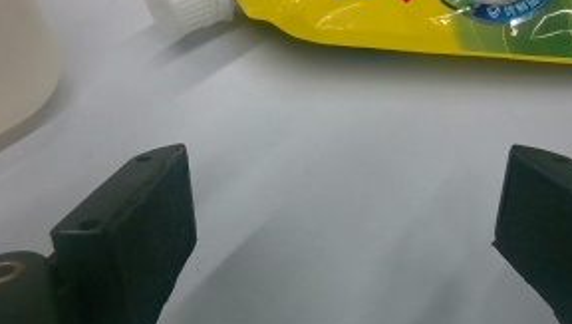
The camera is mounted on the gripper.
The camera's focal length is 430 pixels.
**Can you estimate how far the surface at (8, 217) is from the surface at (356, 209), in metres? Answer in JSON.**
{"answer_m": 0.093}

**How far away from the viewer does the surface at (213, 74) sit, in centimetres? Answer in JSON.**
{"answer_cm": 15.0}

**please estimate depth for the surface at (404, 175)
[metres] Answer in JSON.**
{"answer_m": 0.127}

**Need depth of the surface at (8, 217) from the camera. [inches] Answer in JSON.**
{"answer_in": 4.7}

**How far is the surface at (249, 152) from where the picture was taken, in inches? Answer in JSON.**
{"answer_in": 5.2}

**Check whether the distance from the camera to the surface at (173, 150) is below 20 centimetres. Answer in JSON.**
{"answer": true}

